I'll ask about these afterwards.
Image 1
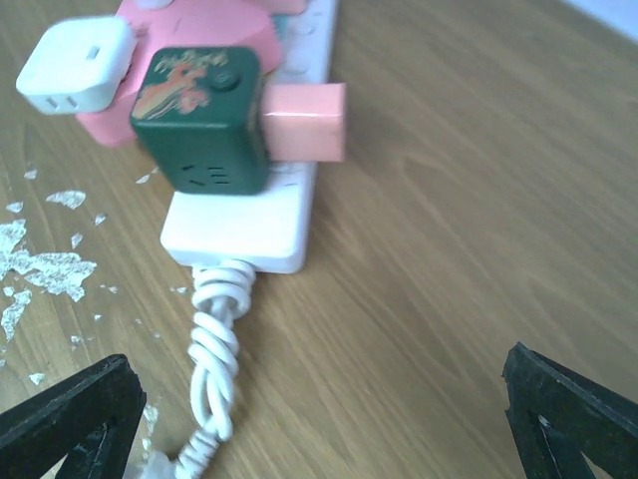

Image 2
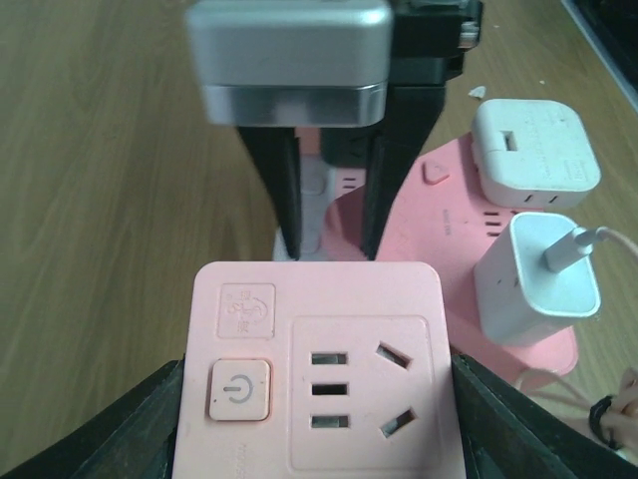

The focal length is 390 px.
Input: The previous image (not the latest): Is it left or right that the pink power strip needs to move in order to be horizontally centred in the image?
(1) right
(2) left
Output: 1
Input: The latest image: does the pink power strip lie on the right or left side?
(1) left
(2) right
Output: 2
